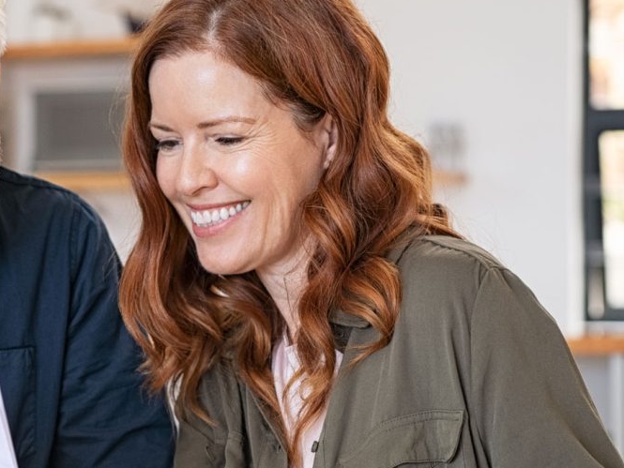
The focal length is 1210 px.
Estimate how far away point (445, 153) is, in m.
4.055
